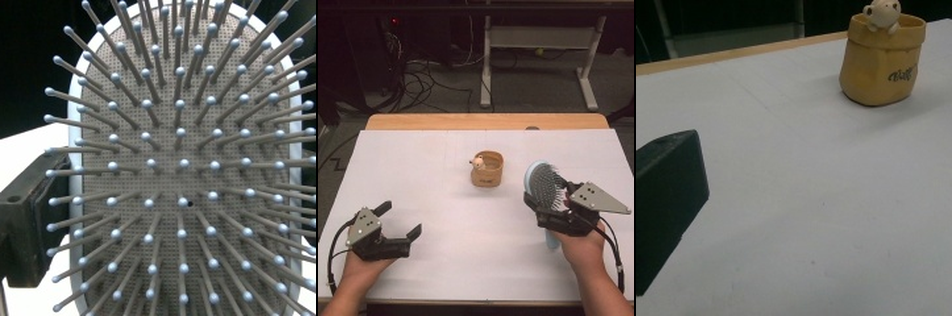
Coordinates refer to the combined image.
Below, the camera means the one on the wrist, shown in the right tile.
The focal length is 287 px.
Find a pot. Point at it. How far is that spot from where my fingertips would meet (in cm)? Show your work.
Where the fingertips would meet: at (846, 146), depth ≈ 10.8 cm
Pot: at (884, 60), depth ≈ 26.9 cm
Ahead = object depth - fingertip depth = 26.9 - 10.8 = 16.1 cm
Right of the fingertips ≈ 4.2 cm
Down from the fingertips ≈ -8.8 cm
Distance = sqrt(ahead^2 + right^2 + down^2) = sqrt(16.1^2 + 4.2^2 + (-8.8)^2) = 18.8 cm
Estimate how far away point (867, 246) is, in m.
0.164
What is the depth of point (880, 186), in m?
0.205
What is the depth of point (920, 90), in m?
0.340
